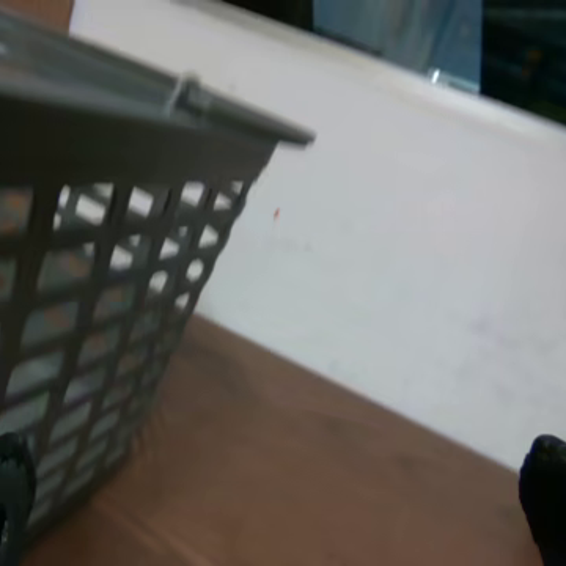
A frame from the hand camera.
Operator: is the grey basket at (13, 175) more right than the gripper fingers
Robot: No
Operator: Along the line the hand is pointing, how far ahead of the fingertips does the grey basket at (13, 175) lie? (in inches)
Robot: 2 in
